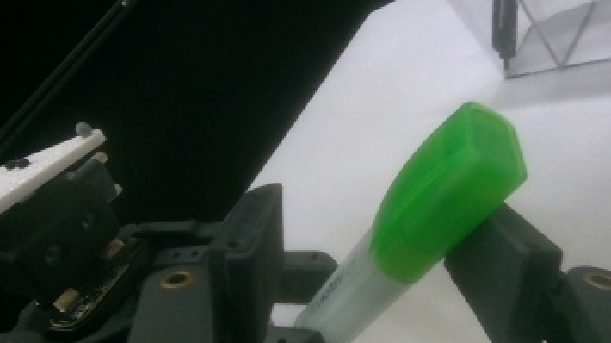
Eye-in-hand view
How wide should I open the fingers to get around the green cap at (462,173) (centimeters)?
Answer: 2.0 cm
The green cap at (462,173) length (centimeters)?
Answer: It's 4.3 cm long.
